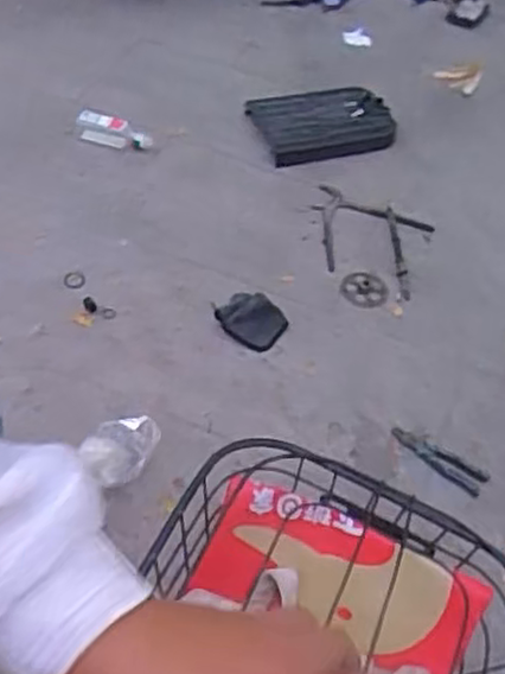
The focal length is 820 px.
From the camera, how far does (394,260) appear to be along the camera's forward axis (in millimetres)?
2004

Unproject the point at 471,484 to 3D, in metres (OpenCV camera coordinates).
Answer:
(0.428, 0.288, 1.610)

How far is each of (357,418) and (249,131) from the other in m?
1.023

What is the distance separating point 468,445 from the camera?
1.652 meters

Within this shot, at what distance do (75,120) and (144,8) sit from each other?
0.775m

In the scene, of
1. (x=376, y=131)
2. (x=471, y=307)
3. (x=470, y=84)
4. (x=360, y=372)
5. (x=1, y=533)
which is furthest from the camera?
(x=470, y=84)

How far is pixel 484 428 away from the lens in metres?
1.681

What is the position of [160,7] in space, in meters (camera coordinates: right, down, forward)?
(-0.309, -1.107, 2.735)

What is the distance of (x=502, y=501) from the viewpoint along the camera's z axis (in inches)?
63.32

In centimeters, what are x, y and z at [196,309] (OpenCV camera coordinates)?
(-12.8, -6.4, 186.2)

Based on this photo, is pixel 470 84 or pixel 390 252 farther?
pixel 470 84

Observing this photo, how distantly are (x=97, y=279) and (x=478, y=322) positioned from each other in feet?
2.873

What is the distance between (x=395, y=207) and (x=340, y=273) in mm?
313

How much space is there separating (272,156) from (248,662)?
78.61 inches

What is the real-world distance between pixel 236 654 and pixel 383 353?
1443 mm

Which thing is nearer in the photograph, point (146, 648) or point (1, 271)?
point (146, 648)

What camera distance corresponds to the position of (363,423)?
1.679m

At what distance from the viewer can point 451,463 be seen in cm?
162.5

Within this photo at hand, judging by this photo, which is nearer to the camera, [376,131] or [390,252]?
[390,252]

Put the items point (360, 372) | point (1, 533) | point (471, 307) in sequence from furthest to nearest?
1. point (471, 307)
2. point (360, 372)
3. point (1, 533)

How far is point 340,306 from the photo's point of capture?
1.894 meters

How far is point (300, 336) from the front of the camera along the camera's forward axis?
1.820 m

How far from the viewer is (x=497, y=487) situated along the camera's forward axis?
1.623 meters
